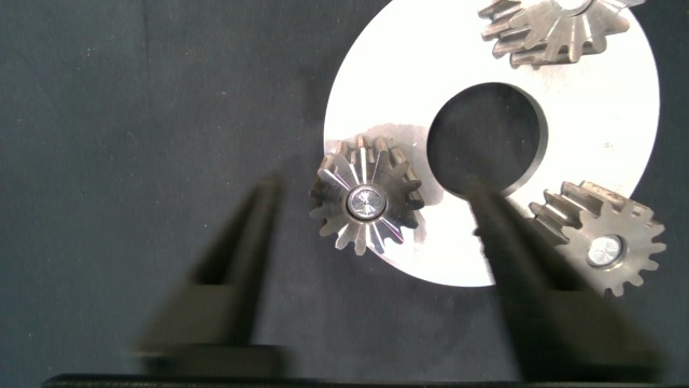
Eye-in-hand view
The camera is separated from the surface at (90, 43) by 148 millimeters.
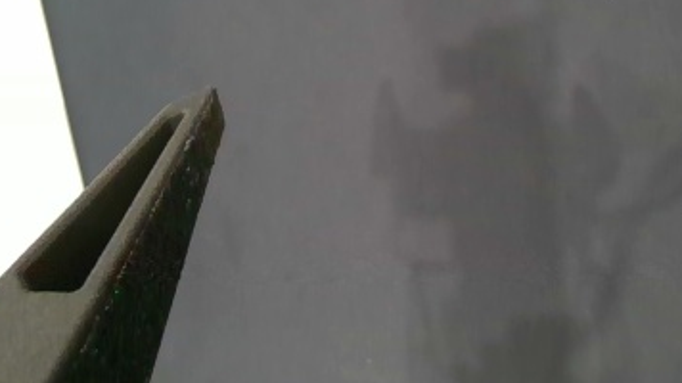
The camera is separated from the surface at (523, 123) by 324 millimeters.
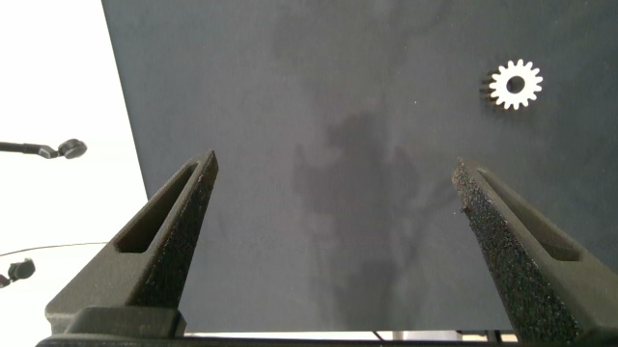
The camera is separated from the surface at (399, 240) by 342 millimeters.
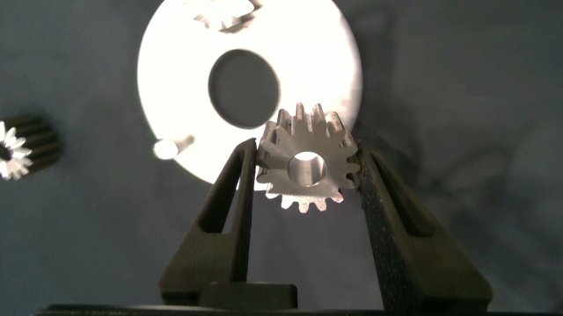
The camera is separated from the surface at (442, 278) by 67 millimeters.
